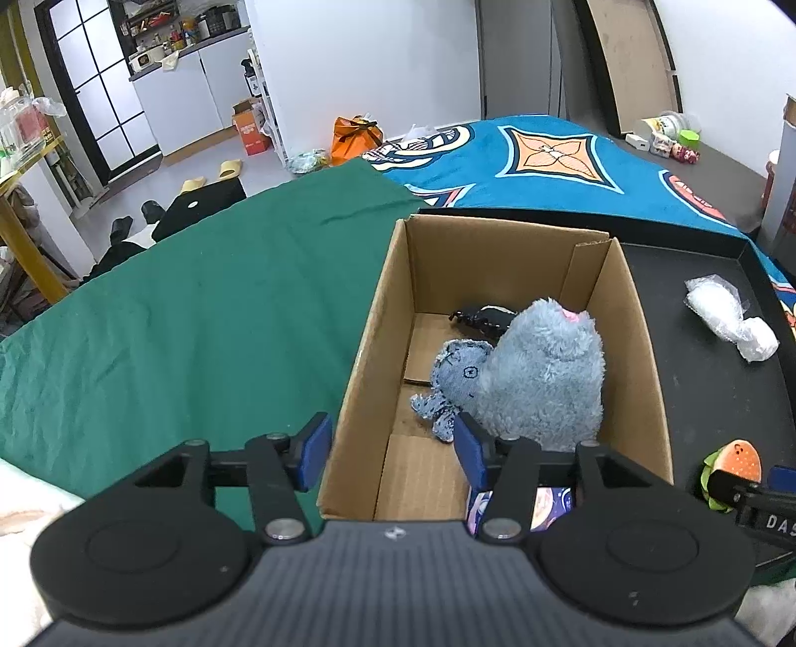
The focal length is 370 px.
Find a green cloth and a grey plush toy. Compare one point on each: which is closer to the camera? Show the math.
Green cloth: at (225, 333), depth ≈ 33.6 cm
Grey plush toy: at (460, 360), depth ≈ 22.6 cm
Compare the depths: 22.6 < 33.6
Closer: grey plush toy
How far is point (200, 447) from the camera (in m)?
0.09
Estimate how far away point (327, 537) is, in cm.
5.7
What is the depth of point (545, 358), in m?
0.17
